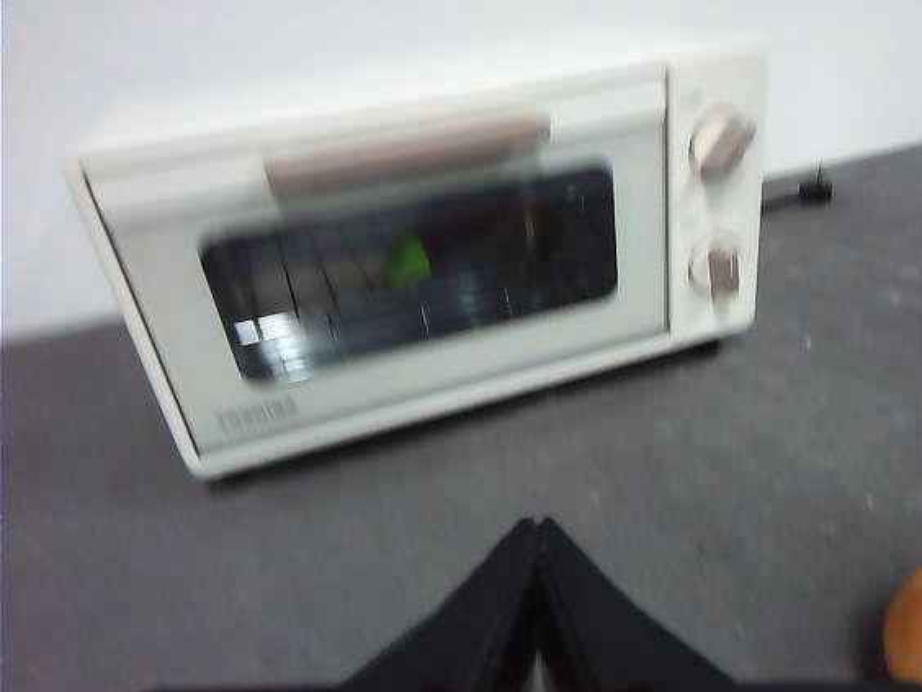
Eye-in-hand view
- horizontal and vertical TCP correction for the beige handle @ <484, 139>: 25 mm left, then 60 mm up
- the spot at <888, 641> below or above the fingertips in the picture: below
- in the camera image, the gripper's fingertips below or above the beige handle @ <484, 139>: below
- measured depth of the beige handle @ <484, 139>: 352 mm
